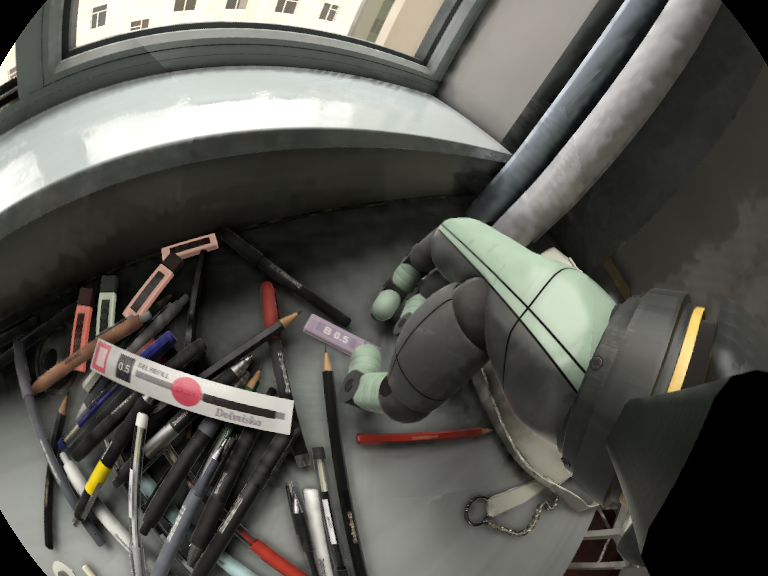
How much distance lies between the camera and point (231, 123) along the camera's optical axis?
0.121 m

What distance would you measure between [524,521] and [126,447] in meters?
0.319

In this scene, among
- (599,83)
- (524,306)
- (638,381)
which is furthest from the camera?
(599,83)

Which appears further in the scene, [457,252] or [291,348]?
[291,348]

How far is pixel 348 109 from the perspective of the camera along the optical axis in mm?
190

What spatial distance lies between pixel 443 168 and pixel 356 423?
32.2 cm

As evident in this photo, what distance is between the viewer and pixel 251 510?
10.7cm

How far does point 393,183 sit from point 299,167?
13.1cm

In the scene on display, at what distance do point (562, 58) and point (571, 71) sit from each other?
6.2 cm

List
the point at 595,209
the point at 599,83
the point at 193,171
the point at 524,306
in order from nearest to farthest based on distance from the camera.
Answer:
the point at 524,306, the point at 193,171, the point at 599,83, the point at 595,209

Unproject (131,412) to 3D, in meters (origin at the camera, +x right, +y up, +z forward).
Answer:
(-0.145, -0.072, 0.092)

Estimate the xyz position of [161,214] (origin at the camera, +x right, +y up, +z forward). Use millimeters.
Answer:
(-170, 56, 149)

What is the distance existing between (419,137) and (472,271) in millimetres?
170

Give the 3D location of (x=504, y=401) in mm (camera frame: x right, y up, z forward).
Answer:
(105, -99, 202)

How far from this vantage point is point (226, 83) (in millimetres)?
158

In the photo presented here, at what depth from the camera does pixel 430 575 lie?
11.0 centimetres

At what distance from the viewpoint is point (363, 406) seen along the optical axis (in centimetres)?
13.5

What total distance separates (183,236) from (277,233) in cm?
8.9

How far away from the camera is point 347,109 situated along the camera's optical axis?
18.9 cm

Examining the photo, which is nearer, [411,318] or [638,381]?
[638,381]

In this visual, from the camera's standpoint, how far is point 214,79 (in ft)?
0.518

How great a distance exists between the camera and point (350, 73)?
0.952 ft

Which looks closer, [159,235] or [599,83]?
[159,235]
